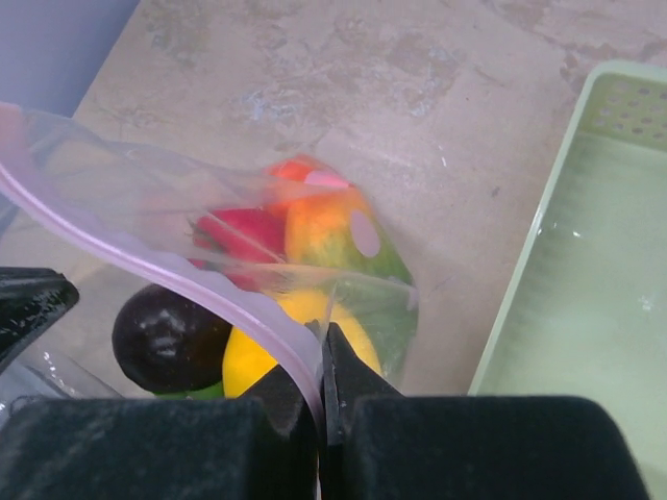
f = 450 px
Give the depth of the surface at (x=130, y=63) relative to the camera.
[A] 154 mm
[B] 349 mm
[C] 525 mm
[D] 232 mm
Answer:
C
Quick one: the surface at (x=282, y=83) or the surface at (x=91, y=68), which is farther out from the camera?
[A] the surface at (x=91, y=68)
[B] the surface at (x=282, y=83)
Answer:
A
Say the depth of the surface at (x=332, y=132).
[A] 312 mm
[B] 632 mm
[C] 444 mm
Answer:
C
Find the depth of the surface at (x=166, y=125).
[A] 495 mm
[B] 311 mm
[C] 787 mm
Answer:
A
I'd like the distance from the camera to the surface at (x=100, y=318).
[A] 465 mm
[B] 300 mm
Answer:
A
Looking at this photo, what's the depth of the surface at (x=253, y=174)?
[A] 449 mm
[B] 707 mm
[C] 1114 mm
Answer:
A
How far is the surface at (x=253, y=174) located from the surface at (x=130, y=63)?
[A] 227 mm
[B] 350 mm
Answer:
A
